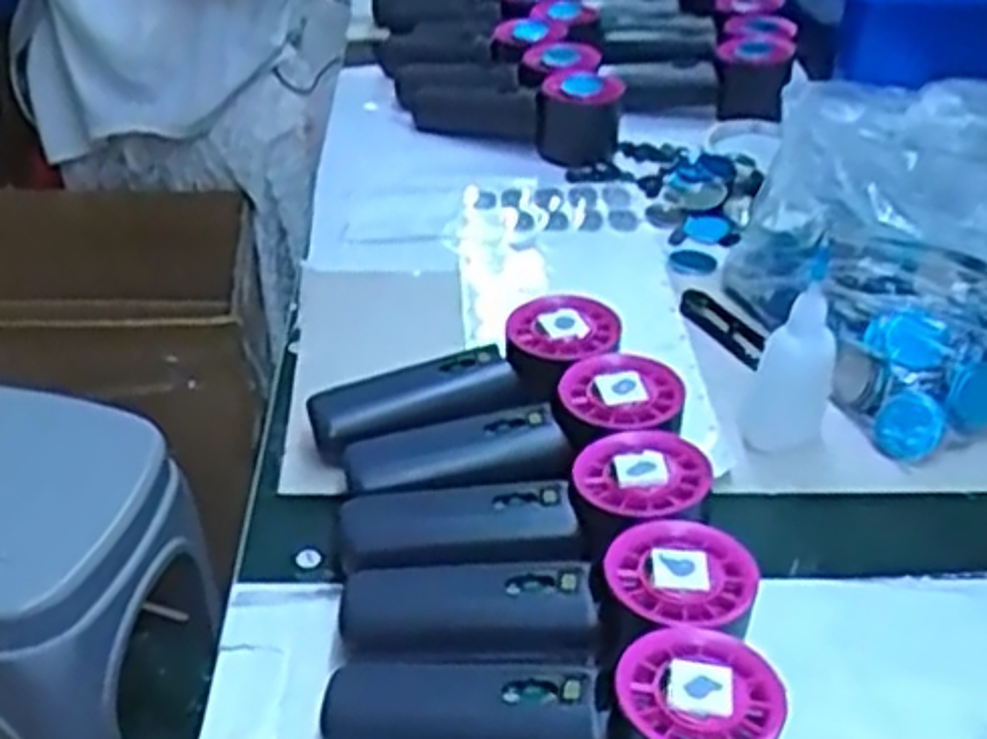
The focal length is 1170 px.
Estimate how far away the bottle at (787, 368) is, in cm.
58.3
